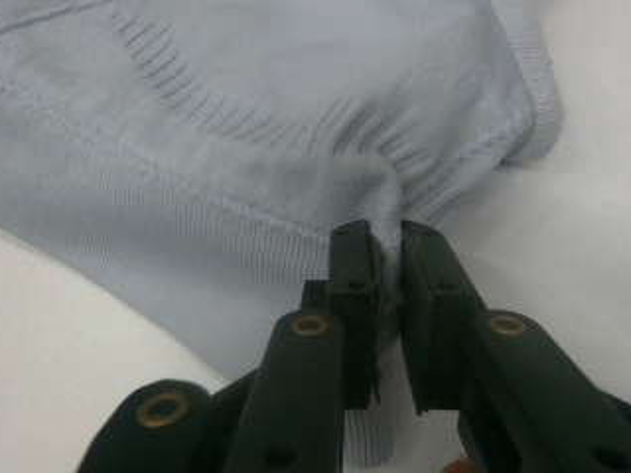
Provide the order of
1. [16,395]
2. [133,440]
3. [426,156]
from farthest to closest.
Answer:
[16,395] → [426,156] → [133,440]

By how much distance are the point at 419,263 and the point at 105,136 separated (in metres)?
0.11

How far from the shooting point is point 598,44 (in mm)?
156

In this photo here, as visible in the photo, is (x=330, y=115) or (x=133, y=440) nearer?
(x=133, y=440)

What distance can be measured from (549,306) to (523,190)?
0.04m

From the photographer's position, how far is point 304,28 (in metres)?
0.16

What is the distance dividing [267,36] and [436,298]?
0.12 m

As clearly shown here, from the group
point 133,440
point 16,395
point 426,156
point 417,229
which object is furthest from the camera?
point 16,395

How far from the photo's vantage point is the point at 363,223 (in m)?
0.10

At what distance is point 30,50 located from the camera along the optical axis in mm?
169

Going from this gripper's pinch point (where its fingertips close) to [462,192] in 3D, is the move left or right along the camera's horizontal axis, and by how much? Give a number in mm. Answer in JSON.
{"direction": "right", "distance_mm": 26}

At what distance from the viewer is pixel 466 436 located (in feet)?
0.22

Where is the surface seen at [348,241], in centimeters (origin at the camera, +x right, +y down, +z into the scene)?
(0.7, 0.1, 9.0)

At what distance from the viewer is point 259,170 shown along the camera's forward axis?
0.11m

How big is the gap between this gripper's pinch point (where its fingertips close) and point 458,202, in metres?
0.03

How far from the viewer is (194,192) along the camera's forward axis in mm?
113

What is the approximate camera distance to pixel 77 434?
0.433ft

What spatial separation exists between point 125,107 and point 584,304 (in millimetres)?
157

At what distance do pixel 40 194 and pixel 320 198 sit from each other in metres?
0.10

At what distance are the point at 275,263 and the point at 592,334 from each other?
0.304 feet

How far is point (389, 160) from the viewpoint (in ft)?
0.38

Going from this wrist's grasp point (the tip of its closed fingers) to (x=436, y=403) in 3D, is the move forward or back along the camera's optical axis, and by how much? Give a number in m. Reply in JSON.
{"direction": "back", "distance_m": 0.036}

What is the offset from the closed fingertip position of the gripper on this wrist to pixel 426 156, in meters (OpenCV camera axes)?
(0.015, -0.028, 0.004)

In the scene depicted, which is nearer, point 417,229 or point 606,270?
point 417,229

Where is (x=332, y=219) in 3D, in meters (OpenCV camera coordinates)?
(0.004, -0.004, 0.106)

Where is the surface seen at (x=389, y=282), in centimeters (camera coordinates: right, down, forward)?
(1.6, 1.0, 9.0)

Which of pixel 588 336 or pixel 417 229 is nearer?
pixel 417 229
